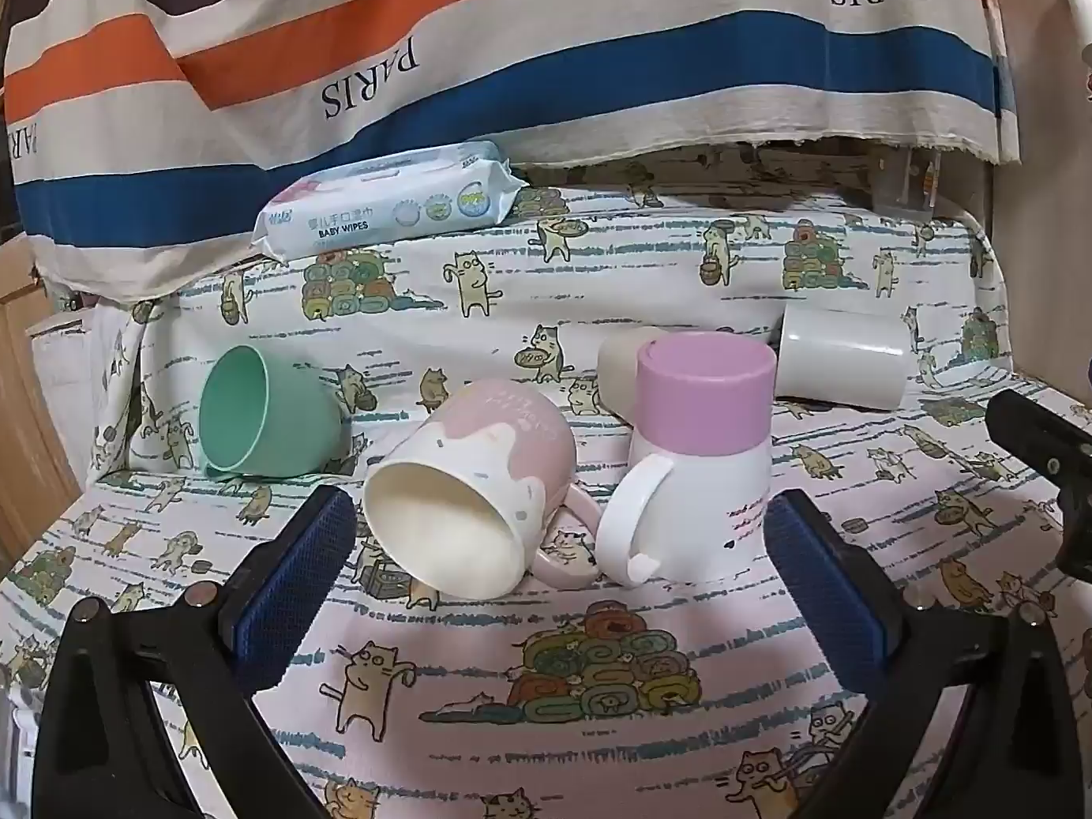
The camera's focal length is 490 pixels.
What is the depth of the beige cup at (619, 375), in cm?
37.4
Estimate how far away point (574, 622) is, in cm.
19.4
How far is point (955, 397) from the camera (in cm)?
34.7
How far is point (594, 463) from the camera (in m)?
0.32
